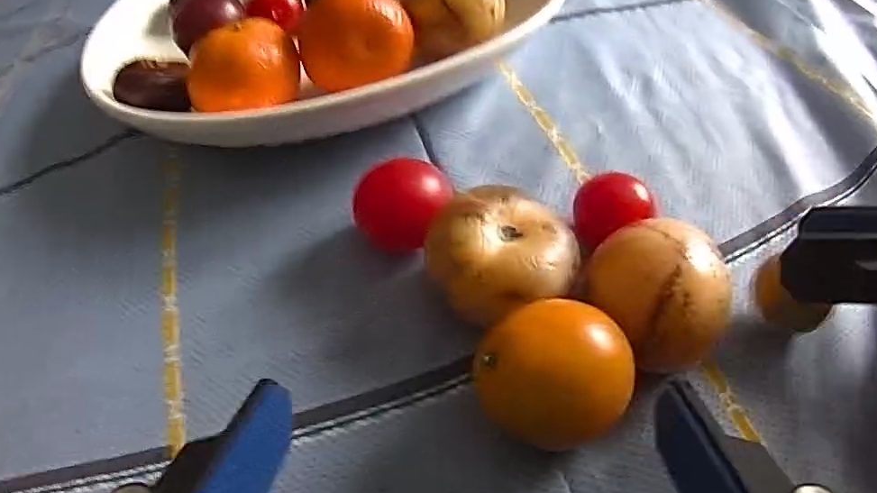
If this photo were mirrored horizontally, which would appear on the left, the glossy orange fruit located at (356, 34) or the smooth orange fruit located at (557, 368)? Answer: the smooth orange fruit
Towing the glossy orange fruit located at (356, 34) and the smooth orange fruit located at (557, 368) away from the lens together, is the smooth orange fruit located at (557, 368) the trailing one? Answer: yes
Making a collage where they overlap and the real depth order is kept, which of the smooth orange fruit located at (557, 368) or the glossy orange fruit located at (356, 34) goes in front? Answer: the smooth orange fruit
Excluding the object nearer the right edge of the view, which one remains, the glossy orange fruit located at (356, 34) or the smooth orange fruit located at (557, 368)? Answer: the glossy orange fruit
